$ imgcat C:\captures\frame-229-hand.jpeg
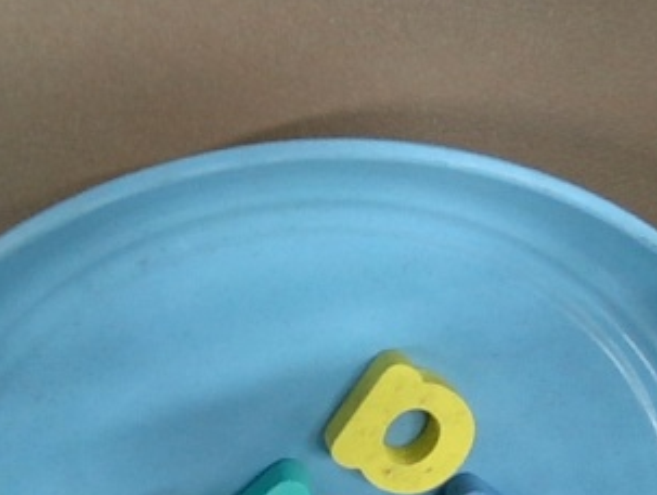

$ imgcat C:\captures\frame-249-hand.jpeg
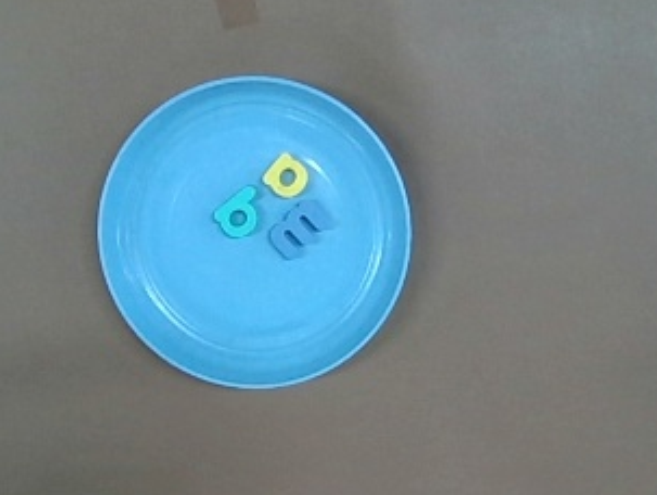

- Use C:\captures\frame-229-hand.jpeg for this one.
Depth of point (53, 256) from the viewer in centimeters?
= 13.7
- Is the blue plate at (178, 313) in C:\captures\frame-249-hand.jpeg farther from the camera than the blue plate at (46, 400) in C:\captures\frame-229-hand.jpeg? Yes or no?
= yes
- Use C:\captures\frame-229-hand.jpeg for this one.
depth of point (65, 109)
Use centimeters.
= 14.7
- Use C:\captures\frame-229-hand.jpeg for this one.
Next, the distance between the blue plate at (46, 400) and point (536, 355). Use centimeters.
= 9.5
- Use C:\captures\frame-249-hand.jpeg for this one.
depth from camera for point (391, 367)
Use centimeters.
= 56.7
